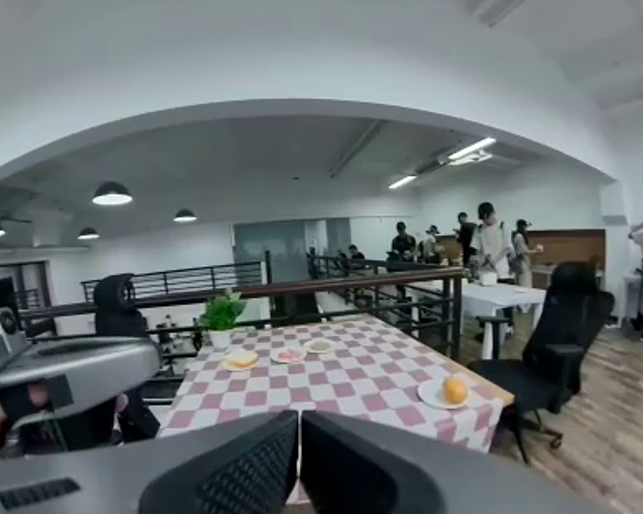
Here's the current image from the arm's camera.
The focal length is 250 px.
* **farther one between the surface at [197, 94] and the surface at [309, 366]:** surface at [197, 94]
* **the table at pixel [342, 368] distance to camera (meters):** 0.86
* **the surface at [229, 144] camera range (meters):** 4.20
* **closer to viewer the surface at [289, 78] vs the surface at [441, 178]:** surface at [289, 78]
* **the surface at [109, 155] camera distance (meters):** 3.31
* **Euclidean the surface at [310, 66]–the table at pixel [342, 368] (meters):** 1.78
